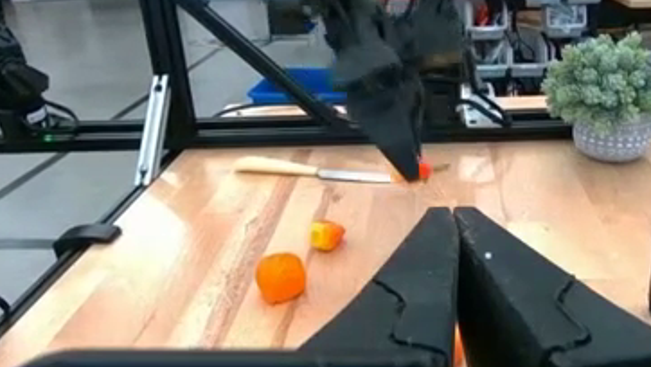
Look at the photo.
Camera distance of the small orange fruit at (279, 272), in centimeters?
approximately 48 cm
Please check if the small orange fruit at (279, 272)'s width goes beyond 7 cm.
no
